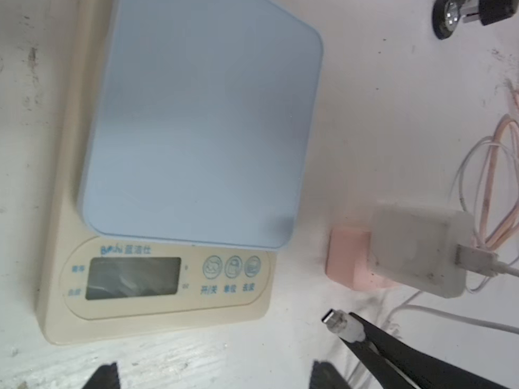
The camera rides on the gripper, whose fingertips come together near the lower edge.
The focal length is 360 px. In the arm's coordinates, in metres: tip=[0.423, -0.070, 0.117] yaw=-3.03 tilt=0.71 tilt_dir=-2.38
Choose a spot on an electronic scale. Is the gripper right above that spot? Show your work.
Electronic scale: at (124, 283)
Where the gripper would land: (114, 285)
Gap right in the picture: about 0.005 m
Gap up in the picture: about -0.001 m
Picture right, in the arm's axes = (cos(yaw), sin(yaw)) = (cos(-3.03), sin(-3.03)) = (-0.994, -0.111)
Picture up, in the arm's axes = (-sin(yaw), cos(yaw)) = (0.111, -0.994)
Move = gap right * picture right + gap up * picture up = 0.005 * (-0.994, -0.111) + (-0.001) * (0.111, -0.994) = (-0.005, 0.000) m
Goal = tip + move = (0.423, -0.070) + (-0.005, 0.000) = (0.418, -0.070) m
Distance to move = sqrt((-0.005)^2 + 0.000^2) = 0.005 m
Lined up (within 0.02 m)? 0.005 < 0.02, so yes
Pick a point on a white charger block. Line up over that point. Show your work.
White charger block: at (420, 234)
Where the gripper would land: (114, 285)
Gap right in the picture: about 0.196 m
Gap up in the picture: about 0.006 m
Picture right, in the arm's axes = (cos(yaw), sin(yaw)) = (cos(-3.03), sin(-3.03)) = (-0.994, -0.111)
Picture up, in the arm's axes = (-sin(yaw), cos(yaw)) = (0.111, -0.994)
Move = gap right * picture right + gap up * picture up = 0.196 * (-0.994, -0.111) + 0.006 * (0.111, -0.994) = (-0.194, -0.028) m
Goal = tip + move = (0.423, -0.070) + (-0.194, -0.028) = (0.229, -0.098) m
Distance to move = sqrt((-0.194)^2 + (-0.028)^2) = 0.196 m
Lined up to begin with (within 0.02 m)? 0.196 >= 0.02, so no
